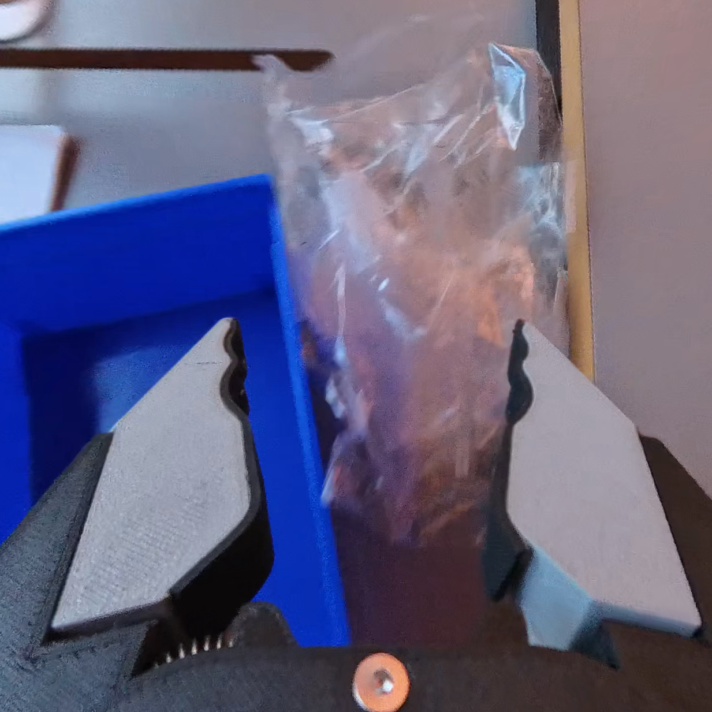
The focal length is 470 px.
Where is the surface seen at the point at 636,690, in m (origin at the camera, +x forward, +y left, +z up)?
(0.048, -0.030, -0.036)

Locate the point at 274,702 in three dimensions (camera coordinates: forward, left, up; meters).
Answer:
(0.048, 0.008, -0.036)

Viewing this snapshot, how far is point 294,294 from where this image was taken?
0.23m

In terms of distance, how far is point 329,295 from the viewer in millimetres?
228

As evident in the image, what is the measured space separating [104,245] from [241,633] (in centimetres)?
24.2

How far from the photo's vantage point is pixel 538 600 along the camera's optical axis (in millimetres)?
66

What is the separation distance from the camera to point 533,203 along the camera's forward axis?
25.0cm

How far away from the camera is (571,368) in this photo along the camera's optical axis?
10.7cm

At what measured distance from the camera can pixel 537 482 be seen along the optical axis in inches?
3.04

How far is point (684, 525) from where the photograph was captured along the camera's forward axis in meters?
0.07

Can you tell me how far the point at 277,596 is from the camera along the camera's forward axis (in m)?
0.27

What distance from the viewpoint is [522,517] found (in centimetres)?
7.1

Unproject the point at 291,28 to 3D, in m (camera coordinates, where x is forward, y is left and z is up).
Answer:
(0.371, 0.048, 0.255)
